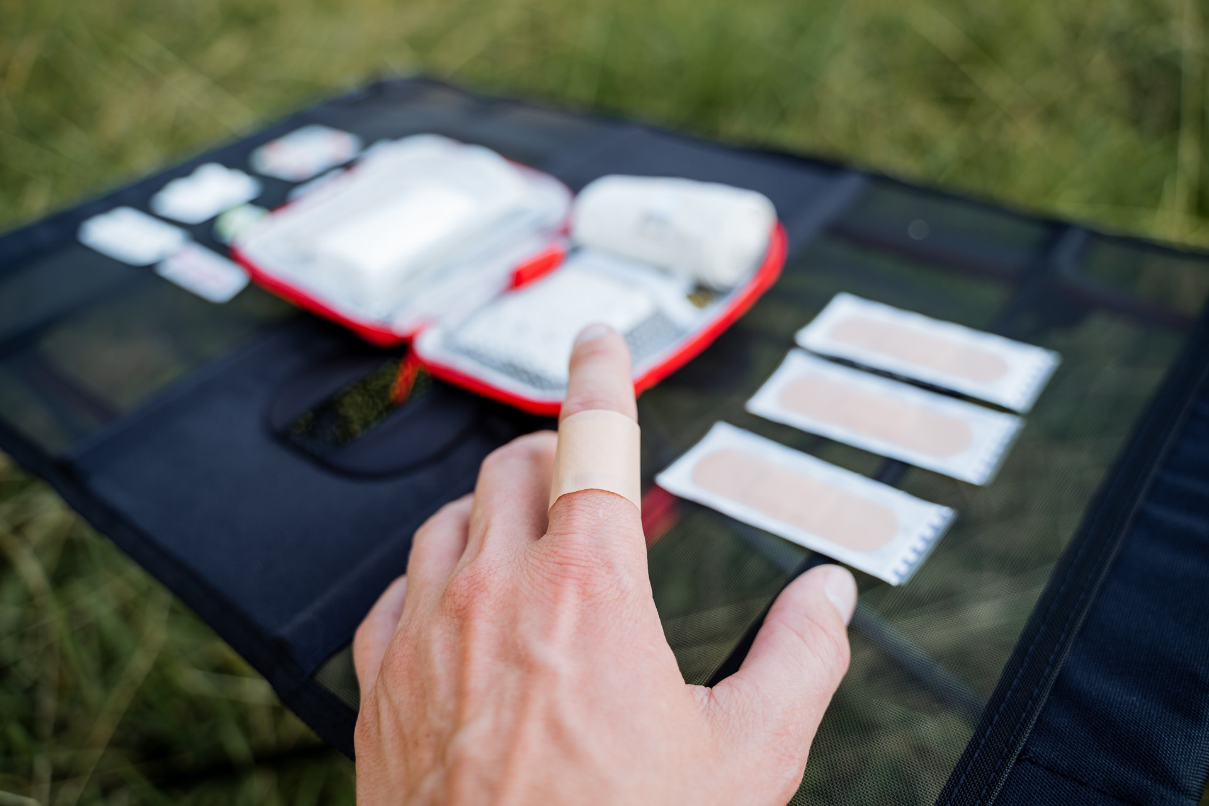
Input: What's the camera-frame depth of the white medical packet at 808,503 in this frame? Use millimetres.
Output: 313 mm
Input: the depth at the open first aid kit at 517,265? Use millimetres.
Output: 389 mm
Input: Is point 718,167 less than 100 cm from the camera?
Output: yes
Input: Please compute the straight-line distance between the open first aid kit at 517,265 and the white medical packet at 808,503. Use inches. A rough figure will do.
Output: 6 in
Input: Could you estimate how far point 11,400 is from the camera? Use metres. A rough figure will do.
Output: 0.38 m
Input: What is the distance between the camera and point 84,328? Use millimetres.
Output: 412 mm
